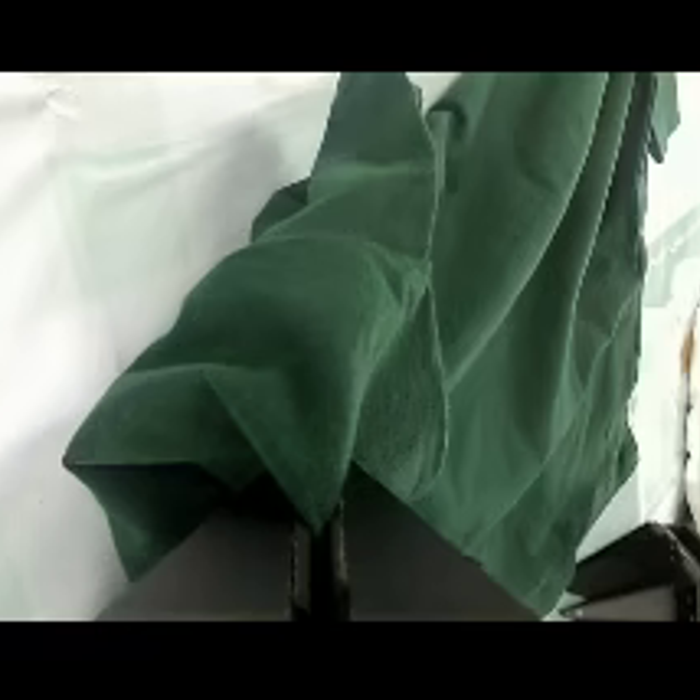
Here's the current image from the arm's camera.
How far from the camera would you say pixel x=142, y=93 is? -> 21.6 cm.
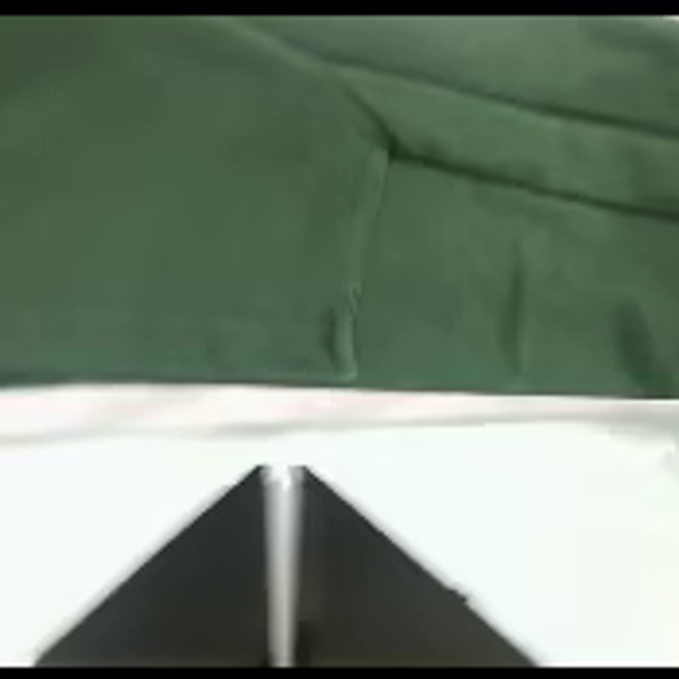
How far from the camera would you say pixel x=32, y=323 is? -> 29.3 cm.
